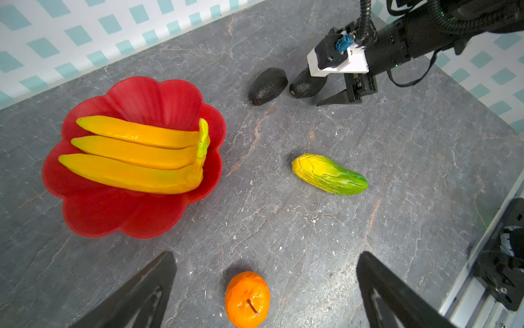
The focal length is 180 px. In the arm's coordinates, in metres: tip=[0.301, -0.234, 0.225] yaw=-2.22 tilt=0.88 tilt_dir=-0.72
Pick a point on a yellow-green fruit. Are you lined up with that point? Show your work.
Yellow-green fruit: at (315, 169)
Spot straight below the gripper: (251, 250)
Offset right in the picture: about 0.102 m
Offset up in the picture: about 0.114 m
Picture right, in the arm's axes = (cos(yaw), sin(yaw)) = (cos(-2.22), sin(-2.22)) = (-0.605, -0.797)
Picture up, in the arm's axes = (-sin(yaw), cos(yaw)) = (0.797, -0.605)
Move = offset right * picture right + offset up * picture up = 0.102 * (-0.605, -0.797) + 0.114 * (0.797, -0.605) = (0.029, -0.150) m
Target = tip + move = (0.301, -0.234) + (0.029, -0.150) = (0.330, -0.384) m
Length of the move = sqrt(0.029^2 + (-0.150)^2) = 0.153 m
Lined up (within 0.02 m)? 0.153 >= 0.02, so no
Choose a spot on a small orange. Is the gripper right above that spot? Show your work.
Small orange: at (248, 290)
Spot straight below the gripper: (251, 250)
Offset right in the picture: about -0.004 m
Offset up in the picture: about -0.043 m
Picture right, in the arm's axes = (cos(yaw), sin(yaw)) = (cos(-2.22), sin(-2.22)) = (-0.605, -0.797)
Picture up, in the arm's axes = (-sin(yaw), cos(yaw)) = (0.797, -0.605)
Move = offset right * picture right + offset up * picture up = -0.004 * (-0.605, -0.797) + (-0.043) * (0.797, -0.605) = (-0.032, 0.029) m
Target = tip + move = (0.301, -0.234) + (-0.032, 0.029) = (0.269, -0.205) m
Length of the move = sqrt((-0.032)^2 + 0.029^2) = 0.043 m
Lined up (within 0.02 m)? 0.043 >= 0.02, so no
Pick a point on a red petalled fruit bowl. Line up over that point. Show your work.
Red petalled fruit bowl: at (102, 208)
Spot straight below the gripper: (251, 250)
Offset right in the picture: about -0.216 m
Offset up in the picture: about 0.055 m
Picture right, in the arm's axes = (cos(yaw), sin(yaw)) = (cos(-2.22), sin(-2.22)) = (-0.605, -0.797)
Picture up, in the arm's axes = (-sin(yaw), cos(yaw)) = (0.797, -0.605)
Move = offset right * picture right + offset up * picture up = -0.216 * (-0.605, -0.797) + 0.055 * (0.797, -0.605) = (0.175, 0.139) m
Target = tip + move = (0.301, -0.234) + (0.175, 0.139) = (0.476, -0.095) m
Length of the move = sqrt(0.175^2 + 0.139^2) = 0.223 m
Lined up to begin with (within 0.02 m)? 0.223 >= 0.02, so no
